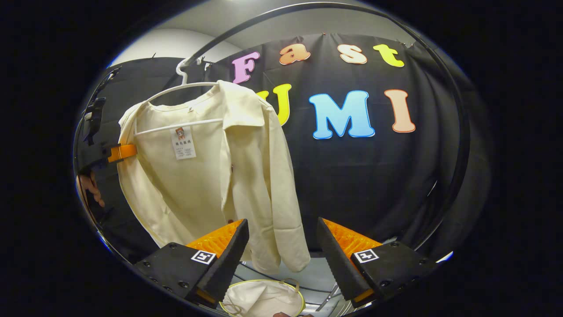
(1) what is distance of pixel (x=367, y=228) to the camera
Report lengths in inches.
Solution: ~31.1 in.
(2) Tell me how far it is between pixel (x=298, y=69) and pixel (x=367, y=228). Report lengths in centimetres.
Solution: ~134.7 cm.
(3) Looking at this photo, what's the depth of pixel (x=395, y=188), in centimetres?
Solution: ~67.8 cm.
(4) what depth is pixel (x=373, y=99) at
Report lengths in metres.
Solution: ~0.619 m.
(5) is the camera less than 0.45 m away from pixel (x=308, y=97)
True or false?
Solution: False.
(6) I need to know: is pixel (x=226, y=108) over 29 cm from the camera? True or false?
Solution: False.
